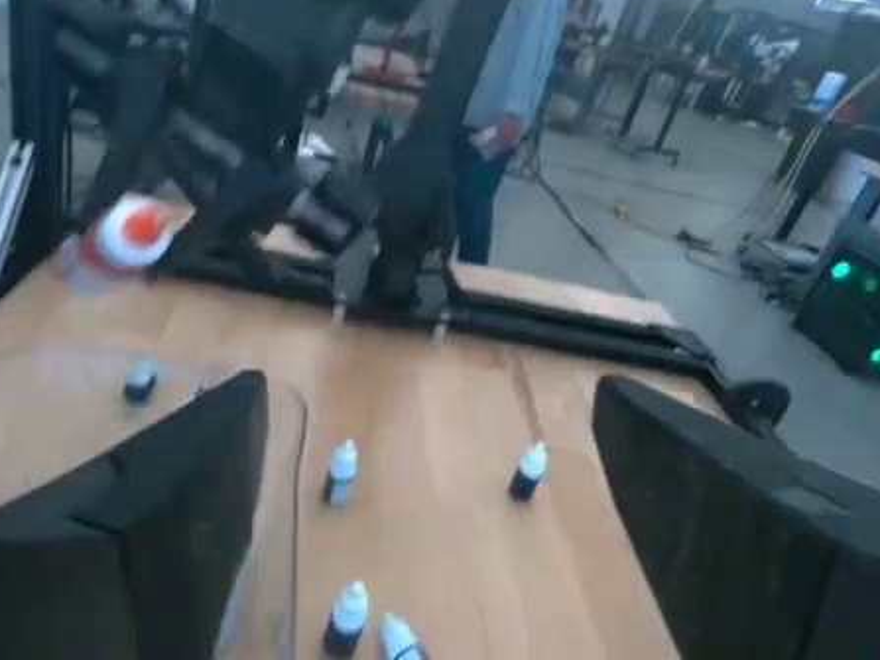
If the tiny bottle at (532, 465) were slid straight toward the white cap at (349, 611), would it move left or right across the image? -> left
Would a leftward swipe starting at the white cap at (349, 611), as seen by the camera, head toward the tiny bottle at (532, 465)? -> no
